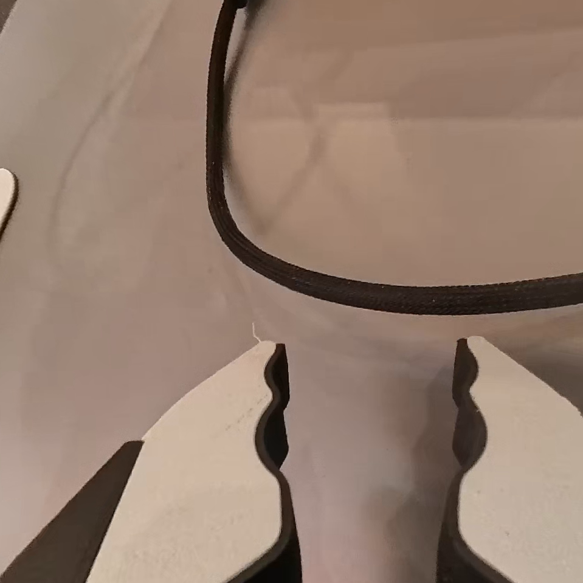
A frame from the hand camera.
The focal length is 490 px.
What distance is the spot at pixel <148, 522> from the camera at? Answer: It's about 2.9 inches away.
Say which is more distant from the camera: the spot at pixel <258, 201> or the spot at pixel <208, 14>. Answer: the spot at pixel <208, 14>
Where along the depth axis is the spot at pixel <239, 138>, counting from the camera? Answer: It's about 10.2 inches away.
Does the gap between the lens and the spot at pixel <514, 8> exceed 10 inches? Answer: no
